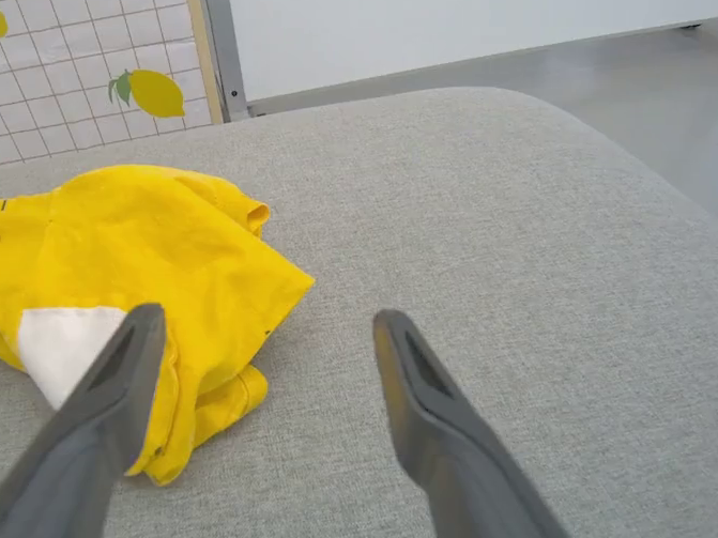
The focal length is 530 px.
* **range to the surface at (442,396):** 89 mm.
* **camera range to the surface at (614,251):** 321 mm.
* **the surface at (422,319) z-depth:** 269 mm.
* **the surface at (486,39) depth from viewpoint:** 1134 mm.
* **the surface at (524,58) vs the surface at (188,371) nearer:** The surface at (188,371).
